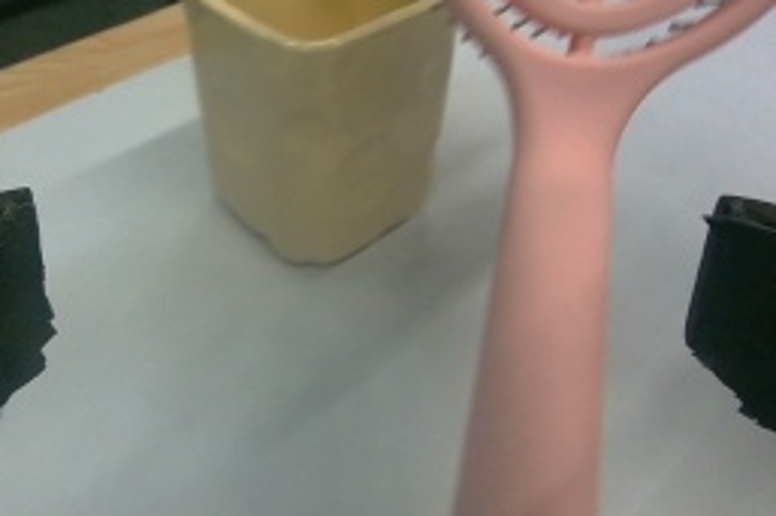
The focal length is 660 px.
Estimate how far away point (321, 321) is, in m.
0.259
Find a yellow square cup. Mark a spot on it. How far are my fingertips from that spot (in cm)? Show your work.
Where the fingertips would meet: at (364, 231), depth ≈ 11.2 cm
Yellow square cup: at (321, 89), depth ≈ 21.2 cm
Forward = object depth - fingertip depth = 21.2 - 11.2 = 10.0 cm
Right of the fingertips ≈ -0.4 cm
Down from the fingertips ≈ -4.0 cm
Straight-line distance = √(forward² + right² + down²) = √(10.0² + (-0.4)² + (-4.0)²) = 10.8 cm
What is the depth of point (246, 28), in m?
0.212
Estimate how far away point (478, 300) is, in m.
0.267
